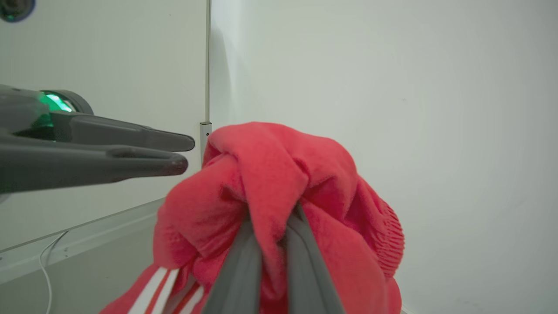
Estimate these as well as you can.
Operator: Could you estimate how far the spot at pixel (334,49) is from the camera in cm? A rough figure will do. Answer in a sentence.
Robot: The spot at pixel (334,49) is at a depth of 47 cm.
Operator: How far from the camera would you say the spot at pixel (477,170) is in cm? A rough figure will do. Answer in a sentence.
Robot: From the lens, the spot at pixel (477,170) is about 36 cm away.
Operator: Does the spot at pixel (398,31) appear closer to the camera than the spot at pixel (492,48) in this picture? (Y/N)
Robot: N
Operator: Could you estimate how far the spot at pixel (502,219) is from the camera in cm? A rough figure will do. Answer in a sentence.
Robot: The spot at pixel (502,219) appears at a camera distance of 35 cm.
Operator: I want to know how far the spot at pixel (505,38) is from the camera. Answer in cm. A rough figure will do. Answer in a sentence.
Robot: Measured from the camera, the spot at pixel (505,38) is 30 cm away.
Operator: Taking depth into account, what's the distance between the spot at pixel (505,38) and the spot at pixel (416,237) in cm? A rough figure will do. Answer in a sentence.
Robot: The Euclidean distance from the spot at pixel (505,38) to the spot at pixel (416,237) measures 38 cm.
